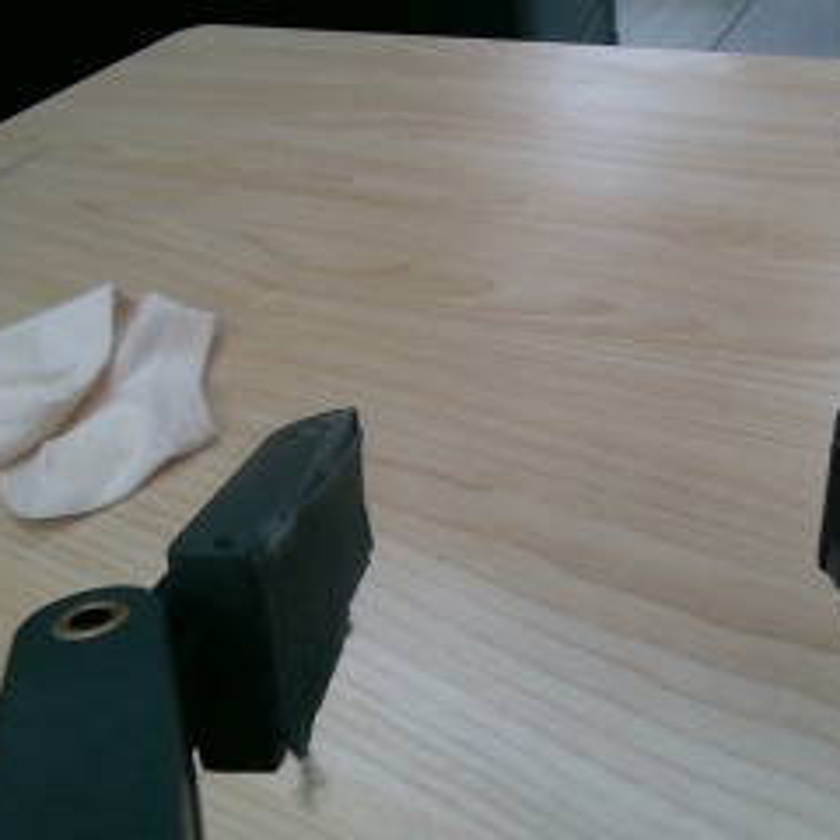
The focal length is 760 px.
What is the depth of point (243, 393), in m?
0.280
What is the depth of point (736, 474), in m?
0.226
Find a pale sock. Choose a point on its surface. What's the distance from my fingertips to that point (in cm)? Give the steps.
Where the fingertips would meet: at (594, 463), depth ~ 11.2 cm
Pale sock: at (145, 425), depth ~ 27.1 cm
Forward = object depth - fingertip depth = 27.1 - 11.2 = 15.9 cm
Right of the fingertips ~ -14.8 cm
Down from the fingertips ~ -0.4 cm
Distance = sqrt(forward**2 + right**2 + down**2) = sqrt(15.9**2 + (-14.8)**2 + (-0.4)**2) = 21.7 cm
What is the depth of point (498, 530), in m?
0.222
